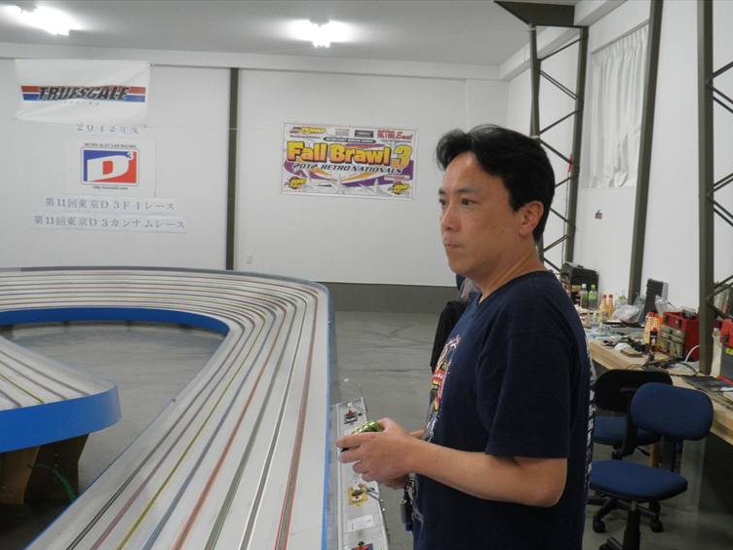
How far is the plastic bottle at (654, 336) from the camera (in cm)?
605.0
